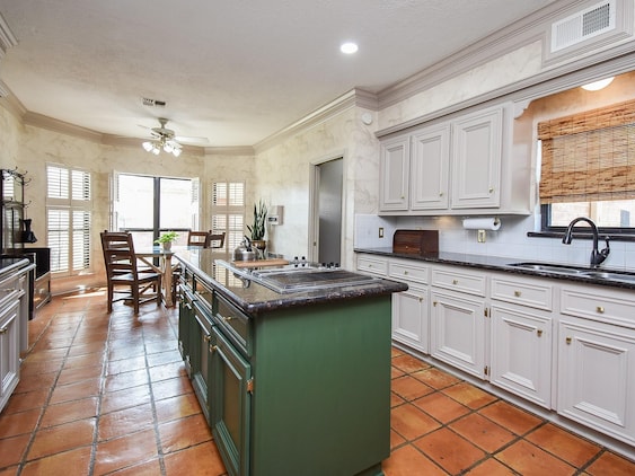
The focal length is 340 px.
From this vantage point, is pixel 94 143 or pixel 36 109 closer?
pixel 36 109

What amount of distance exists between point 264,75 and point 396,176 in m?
1.68

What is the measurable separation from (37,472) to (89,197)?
5.00 metres

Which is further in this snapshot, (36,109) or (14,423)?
(36,109)

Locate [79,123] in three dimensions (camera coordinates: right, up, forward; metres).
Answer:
(-3.61, 1.74, 5.28)

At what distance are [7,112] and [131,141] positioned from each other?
6.08ft

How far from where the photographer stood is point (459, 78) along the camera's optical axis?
297 cm

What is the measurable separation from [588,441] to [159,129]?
208 inches

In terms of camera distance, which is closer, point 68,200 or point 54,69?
point 54,69

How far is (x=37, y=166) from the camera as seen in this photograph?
197 inches

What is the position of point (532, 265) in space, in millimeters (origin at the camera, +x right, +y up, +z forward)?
(1587, -203, 2489)

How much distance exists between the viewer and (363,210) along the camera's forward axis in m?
3.75

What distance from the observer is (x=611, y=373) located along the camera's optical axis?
175cm

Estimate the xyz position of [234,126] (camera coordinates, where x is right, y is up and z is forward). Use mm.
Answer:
(-1265, 1690, 5248)

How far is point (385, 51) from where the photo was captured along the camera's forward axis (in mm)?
2898

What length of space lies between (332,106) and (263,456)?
366 centimetres

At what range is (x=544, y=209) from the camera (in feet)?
8.70

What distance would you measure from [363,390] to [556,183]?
220 cm

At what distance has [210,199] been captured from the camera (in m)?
6.70

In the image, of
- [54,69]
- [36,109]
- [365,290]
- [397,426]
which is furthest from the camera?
[36,109]

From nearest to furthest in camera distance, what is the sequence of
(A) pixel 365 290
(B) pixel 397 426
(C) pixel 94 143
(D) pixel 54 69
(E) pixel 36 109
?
(A) pixel 365 290, (B) pixel 397 426, (D) pixel 54 69, (E) pixel 36 109, (C) pixel 94 143

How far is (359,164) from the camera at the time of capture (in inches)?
146

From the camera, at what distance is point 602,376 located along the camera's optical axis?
5.86 ft
